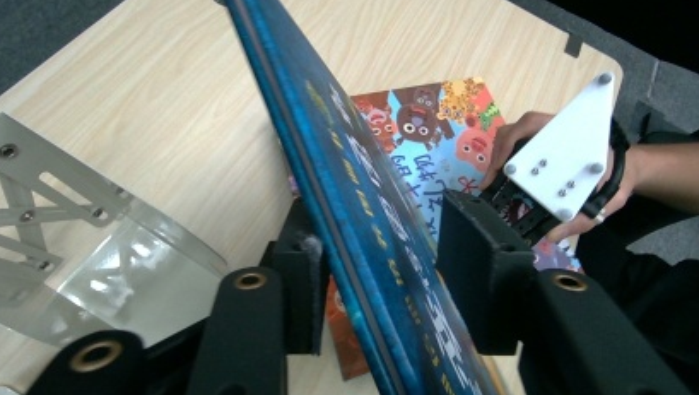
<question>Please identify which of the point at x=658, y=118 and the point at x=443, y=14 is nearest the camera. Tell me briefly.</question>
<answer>The point at x=443, y=14.</answer>
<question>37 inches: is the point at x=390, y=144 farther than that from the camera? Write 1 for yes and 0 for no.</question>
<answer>0</answer>
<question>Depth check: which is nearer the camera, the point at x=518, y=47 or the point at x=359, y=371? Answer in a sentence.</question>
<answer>The point at x=359, y=371 is closer to the camera.</answer>
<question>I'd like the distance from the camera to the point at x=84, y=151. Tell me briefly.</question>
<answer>Maybe 14 inches.</answer>
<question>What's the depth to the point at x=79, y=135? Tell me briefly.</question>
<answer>Depth: 15 inches.</answer>
